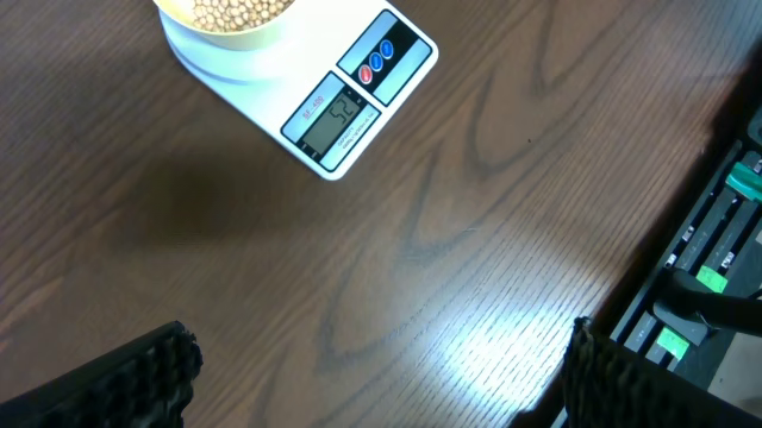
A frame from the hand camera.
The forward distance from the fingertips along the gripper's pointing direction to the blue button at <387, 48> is 11.3 inches.
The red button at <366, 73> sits 10.9 inches from the gripper's fingertips.
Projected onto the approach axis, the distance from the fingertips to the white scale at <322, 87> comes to 10.4 inches.
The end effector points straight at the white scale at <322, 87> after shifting 2.0 inches to the left and 1.0 inches up.
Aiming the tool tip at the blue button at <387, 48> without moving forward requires 0.1 inches to the right and 2.2 inches up.
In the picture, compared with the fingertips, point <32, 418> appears lower.
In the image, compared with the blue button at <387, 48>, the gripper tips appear lower.
